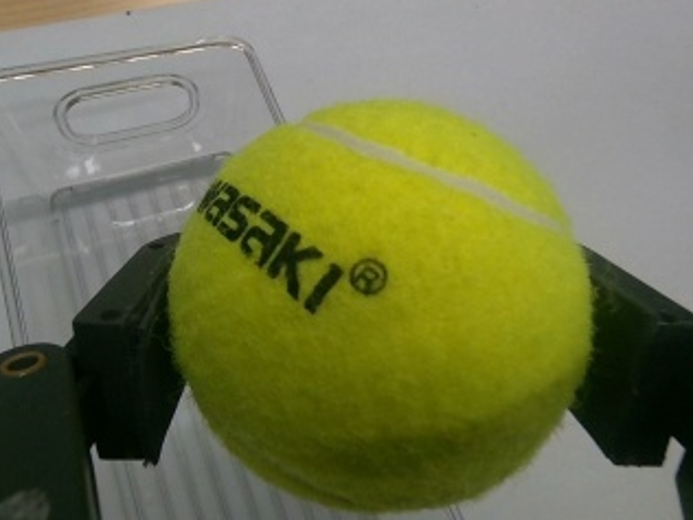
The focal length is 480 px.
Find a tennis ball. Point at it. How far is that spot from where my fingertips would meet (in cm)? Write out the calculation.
Where the fingertips would meet: at (351, 265), depth ≈ 11.2 cm
Tennis ball: at (378, 299), depth ≈ 4.3 cm
Ahead = object depth − fingertip depth = 4.3 − 11.2 = -6.9 cm
Right of the fingertips ≈ -0.4 cm
Down from the fingertips ≈ 0.2 cm
Total distance = √(ahead² + right² + down²) = √((-6.9)² + (-0.4)² + 0.2²) = 6.9 cm
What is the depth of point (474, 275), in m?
0.04
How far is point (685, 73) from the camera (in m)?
0.34
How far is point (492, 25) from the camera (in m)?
0.33
